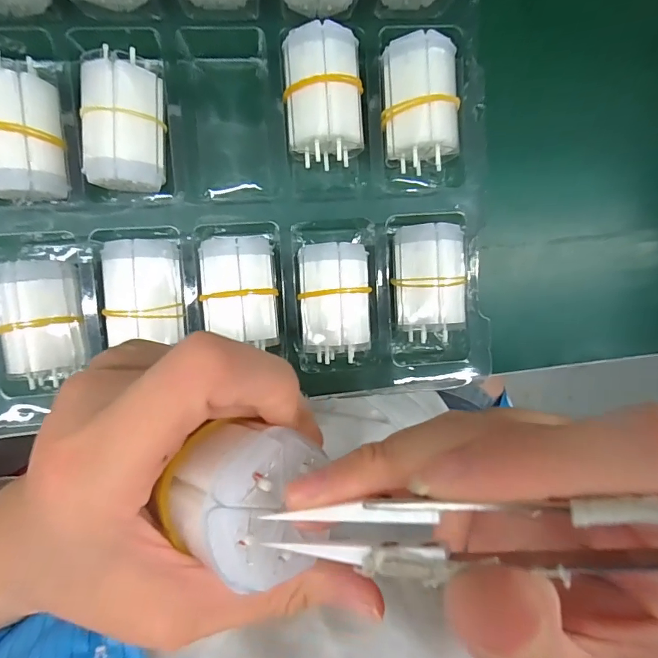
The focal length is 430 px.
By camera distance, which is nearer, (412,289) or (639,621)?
(639,621)

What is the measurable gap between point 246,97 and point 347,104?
0.214ft

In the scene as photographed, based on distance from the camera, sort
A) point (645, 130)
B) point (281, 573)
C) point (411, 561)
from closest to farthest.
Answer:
point (411, 561)
point (281, 573)
point (645, 130)

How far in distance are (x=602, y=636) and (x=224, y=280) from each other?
19.6 centimetres

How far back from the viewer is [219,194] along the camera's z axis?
253 mm

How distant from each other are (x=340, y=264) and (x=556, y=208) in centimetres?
23.2

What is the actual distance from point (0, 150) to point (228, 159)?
4.31 inches

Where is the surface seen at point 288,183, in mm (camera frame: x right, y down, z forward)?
(-24, -86, 257)

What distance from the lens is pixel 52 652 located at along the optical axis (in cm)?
14.5

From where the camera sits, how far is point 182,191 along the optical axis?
0.25 m

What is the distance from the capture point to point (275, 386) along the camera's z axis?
10.6cm

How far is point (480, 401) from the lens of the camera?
0.44 m

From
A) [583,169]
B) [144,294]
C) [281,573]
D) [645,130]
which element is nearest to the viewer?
[281,573]

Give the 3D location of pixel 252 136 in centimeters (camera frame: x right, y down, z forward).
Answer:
(-4.5, -11.2, 25.2)

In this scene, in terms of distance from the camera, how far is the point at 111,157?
8.34 inches

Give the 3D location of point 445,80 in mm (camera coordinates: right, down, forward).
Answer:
(61, -130, 226)

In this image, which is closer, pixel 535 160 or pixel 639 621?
pixel 639 621

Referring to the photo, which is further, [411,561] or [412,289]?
[412,289]

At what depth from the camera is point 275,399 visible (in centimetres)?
10.8

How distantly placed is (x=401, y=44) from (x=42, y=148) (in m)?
0.19

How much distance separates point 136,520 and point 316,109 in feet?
0.65

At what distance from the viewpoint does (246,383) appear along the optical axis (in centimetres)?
9.8

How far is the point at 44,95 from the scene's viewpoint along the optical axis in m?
0.21
